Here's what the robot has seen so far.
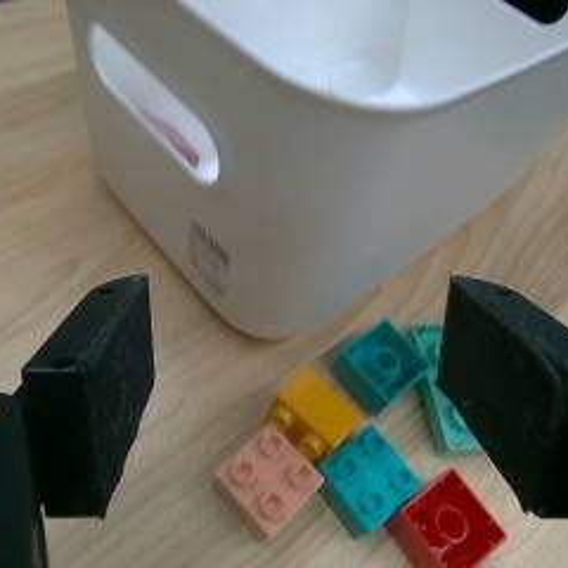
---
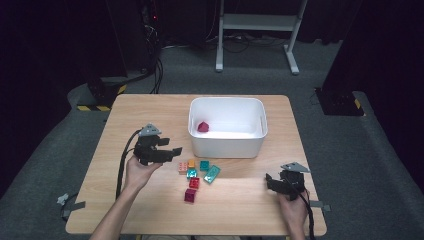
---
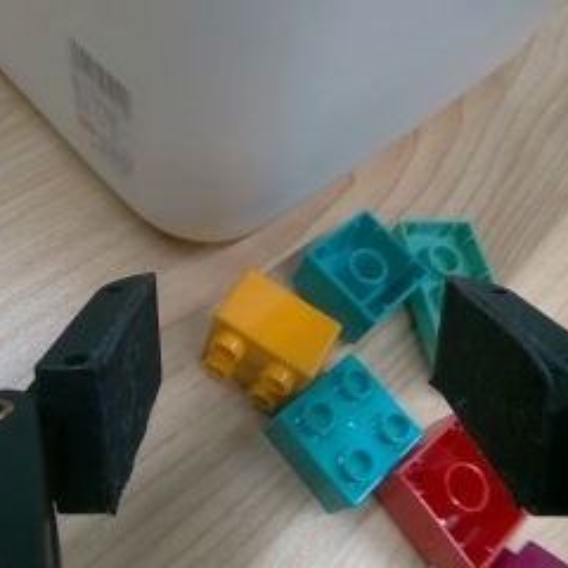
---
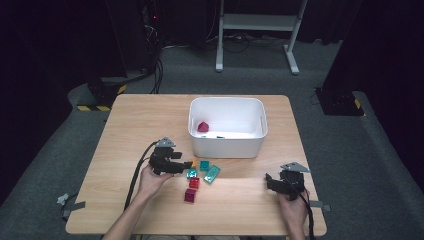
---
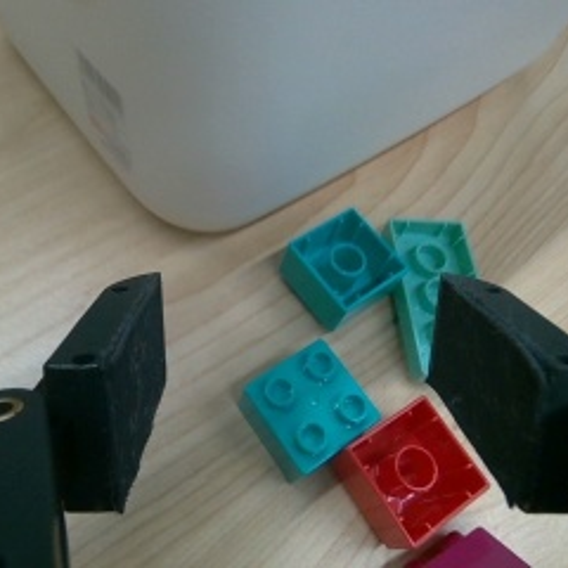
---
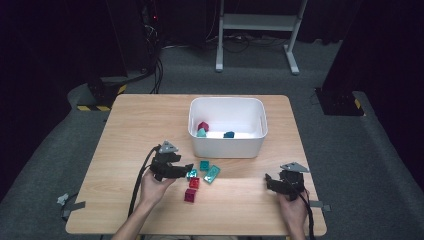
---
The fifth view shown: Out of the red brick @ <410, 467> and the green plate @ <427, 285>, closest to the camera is the red brick.
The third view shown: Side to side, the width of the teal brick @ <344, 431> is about 3.4 centimeters.
